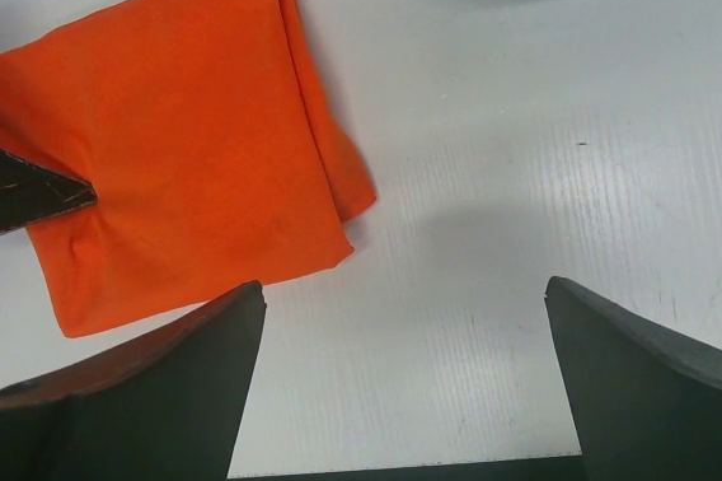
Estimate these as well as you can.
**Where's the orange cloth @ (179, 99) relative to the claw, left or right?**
left

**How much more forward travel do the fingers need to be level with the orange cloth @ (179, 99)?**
7.0 inches

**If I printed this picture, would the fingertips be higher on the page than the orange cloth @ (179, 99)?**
no

